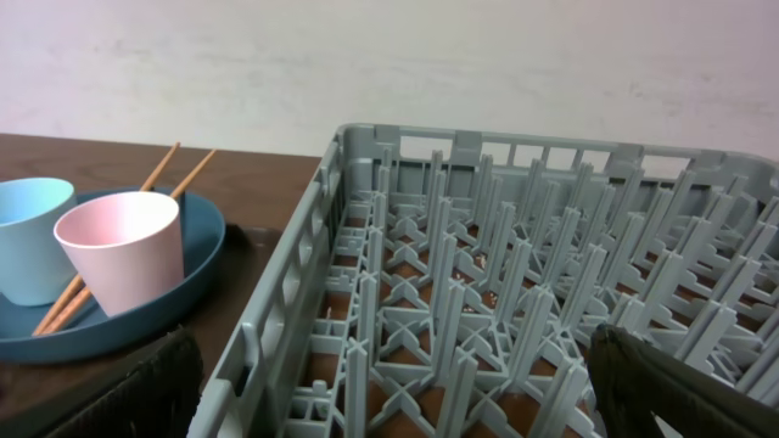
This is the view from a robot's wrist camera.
Along the approach axis only, how far from the fingertips to the light blue cup seen at [37, 198]? In centimetres, please. Answer: 21.8 cm.
Should you shift left or right to be lined up with the light blue cup seen at [37, 198]? Answer: Left.
Is the pale pink cup seen at [117, 232] found on the right side of the jaws from the camera's view? Answer: No.
Is the dark blue plate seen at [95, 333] leftwards compared to the claw? Answer: Yes.
